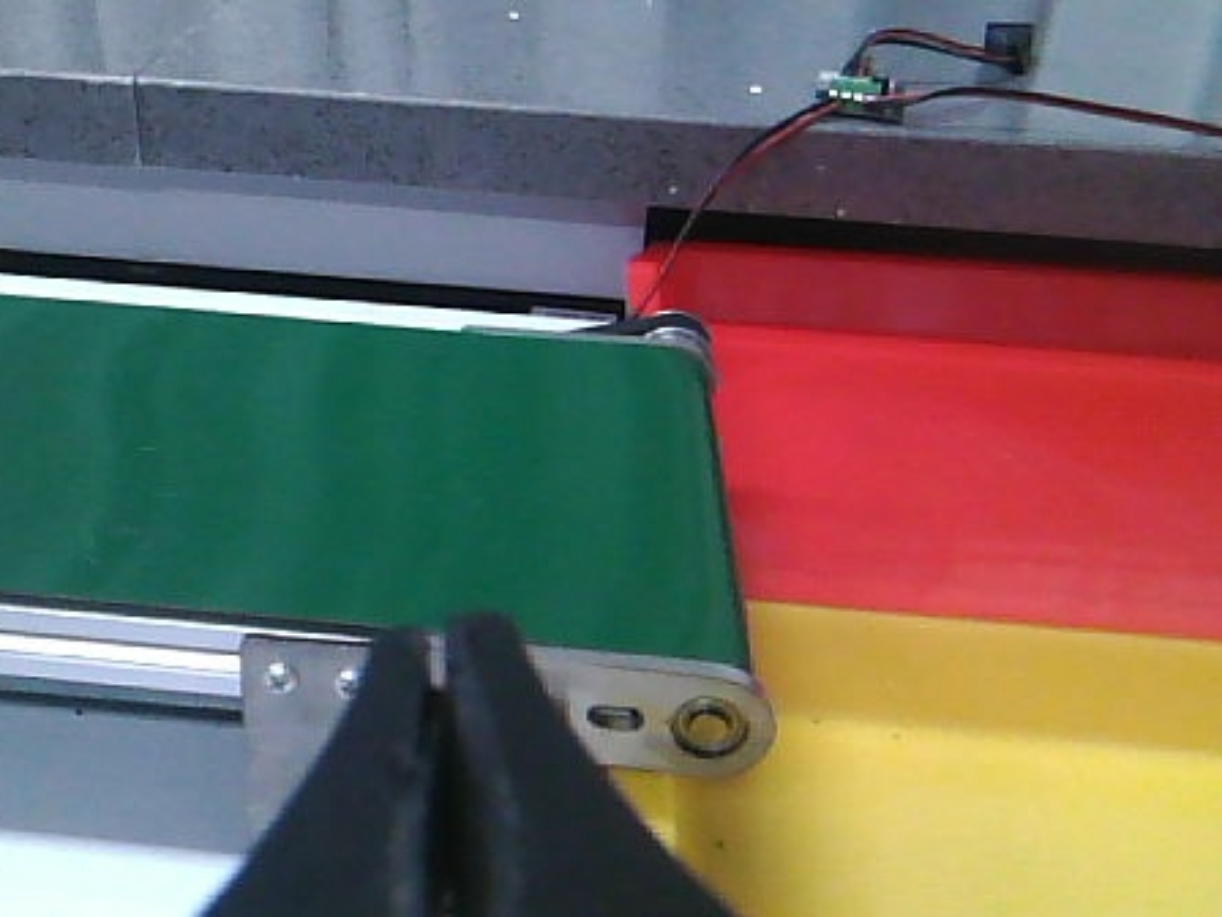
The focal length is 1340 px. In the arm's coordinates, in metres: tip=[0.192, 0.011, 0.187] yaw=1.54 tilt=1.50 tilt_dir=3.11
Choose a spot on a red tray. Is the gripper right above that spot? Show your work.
Red tray: at (1013, 435)
Going straight down, the gripper lands: below the picture
Offset right in the picture ≈ 0.213 m
Offset up in the picture ≈ 0.359 m
Picture right, in the arm's axes = (cos(yaw), sin(yaw)) = (cos(1.54), sin(1.54)) = (0.031, 1.000)
Picture up, in the arm's axes = (-sin(yaw), cos(yaw)) = (-1.000, 0.031)
Move = offset right × picture right + offset up × picture up = 0.213 × (0.031, 1.000) + 0.359 × (-1.000, 0.031) = (-0.352, 0.224) m
Target = tip + move = (0.192, 0.011) + (-0.352, 0.224) = (-0.160, 0.235) m
Distance to move = √((-0.352)² + 0.224²) = 0.417 m
Lined up (within 0.02 m)? 0.417 ≥ 0.02, so no
